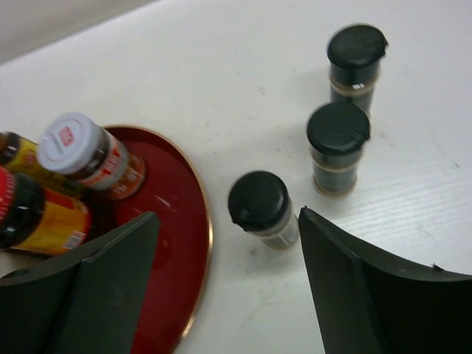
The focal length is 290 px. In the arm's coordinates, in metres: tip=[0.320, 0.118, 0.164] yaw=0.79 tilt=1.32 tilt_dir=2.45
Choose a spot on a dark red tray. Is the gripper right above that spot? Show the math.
Dark red tray: at (171, 192)
Going straight down, the gripper lands at: (280, 260)
Offset right in the picture ≈ -0.118 m
Offset up in the picture ≈ 0.080 m
Picture right, in the arm's axes = (cos(yaw), sin(yaw)) = (cos(0.79), sin(0.79)) = (0.704, 0.710)
Picture up, in the arm's axes = (-sin(yaw), cos(yaw)) = (-0.710, 0.704)
Move = offset right × picture right + offset up × picture up = -0.118 × (0.704, 0.710) + 0.080 × (-0.710, 0.704) = (-0.140, -0.027) m
Target = tip + move = (0.320, 0.118) + (-0.140, -0.027) = (0.180, 0.091) m
Distance to move = √((-0.140)² + (-0.027)²) = 0.143 m
Lined up (within 0.02 m)? 0.143 ≥ 0.02, so no
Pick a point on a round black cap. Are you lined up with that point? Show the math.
Round black cap: at (258, 199)
Going straight down, the gripper lands at: (280, 260)
Offset right in the picture ≈ 0.006 m, ignoring height (the point only appears left of the landing spot because of the viewpoint)
Offset up in the picture ≈ 0.022 m
Picture right, in the arm's axes = (cos(yaw), sin(yaw)) = (cos(0.79), sin(0.79)) = (0.704, 0.710)
Picture up, in the arm's axes = (-sin(yaw), cos(yaw)) = (-0.710, 0.704)
Move = offset right × picture right + offset up × picture up = 0.006 × (0.704, 0.710) + 0.022 × (-0.710, 0.704) = (-0.011, 0.020) m
Target = tip + move = (0.320, 0.118) + (-0.011, 0.020) = (0.309, 0.138) m
Distance to move = √((-0.011)² + 0.020²) = 0.023 m
Lined up (within 0.02 m)? 0.023 ≥ 0.02, so no
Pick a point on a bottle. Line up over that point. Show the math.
Bottle: at (77, 149)
Going straight down, the gripper lands at: (280, 260)
Offset right in the picture ≈ -0.159 m
Offset up in the picture ≈ 0.091 m
Picture right, in the arm's axes = (cos(yaw), sin(yaw)) = (cos(0.79), sin(0.79)) = (0.704, 0.710)
Picture up, in the arm's axes = (-sin(yaw), cos(yaw)) = (-0.710, 0.704)
Move = offset right × picture right + offset up × picture up = -0.159 × (0.704, 0.710) + 0.091 × (-0.710, 0.704) = (-0.177, -0.049) m
Target = tip + move = (0.320, 0.118) + (-0.177, -0.049) = (0.143, 0.069) m
Distance to move = √((-0.177)² + (-0.049)²) = 0.184 m
Lined up before moving (within 0.02 m)? 0.184 ≥ 0.02, so no
